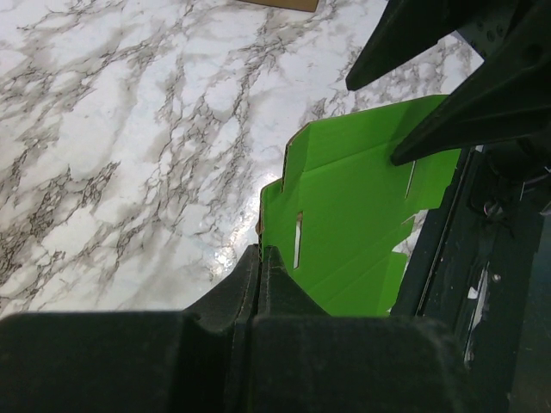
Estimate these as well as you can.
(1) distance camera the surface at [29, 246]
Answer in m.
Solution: approximately 0.358 metres
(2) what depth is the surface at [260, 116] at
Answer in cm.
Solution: approximately 47.9 centimetres
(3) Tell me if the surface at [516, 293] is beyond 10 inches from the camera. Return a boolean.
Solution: true
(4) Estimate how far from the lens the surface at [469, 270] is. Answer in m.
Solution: approximately 0.440 metres
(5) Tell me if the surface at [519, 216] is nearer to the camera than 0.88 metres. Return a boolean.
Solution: true
